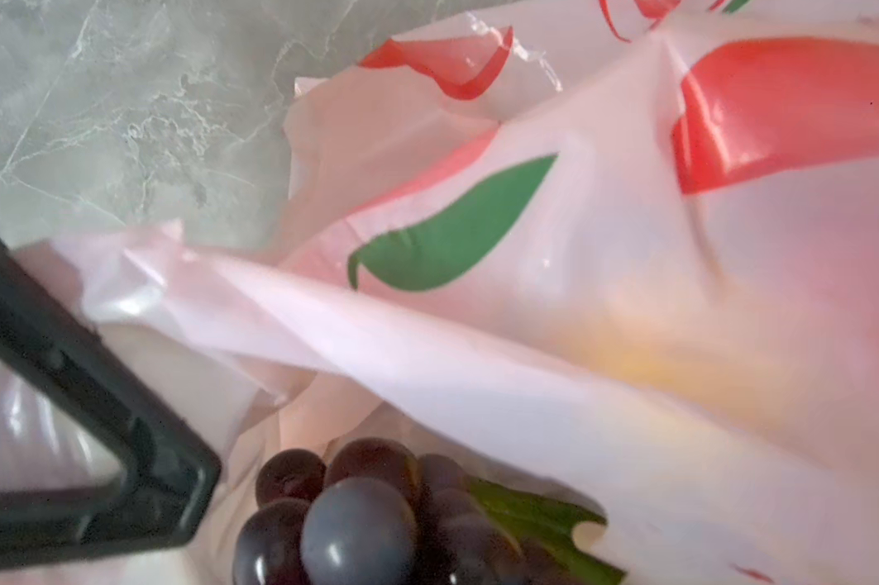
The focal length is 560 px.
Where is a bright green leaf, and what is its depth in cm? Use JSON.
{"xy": [480, 216], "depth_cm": 9.7}
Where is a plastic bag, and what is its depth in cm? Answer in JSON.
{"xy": [761, 246], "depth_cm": 8.9}
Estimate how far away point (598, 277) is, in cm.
9.2
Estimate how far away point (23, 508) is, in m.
0.08
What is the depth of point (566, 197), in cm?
9.2
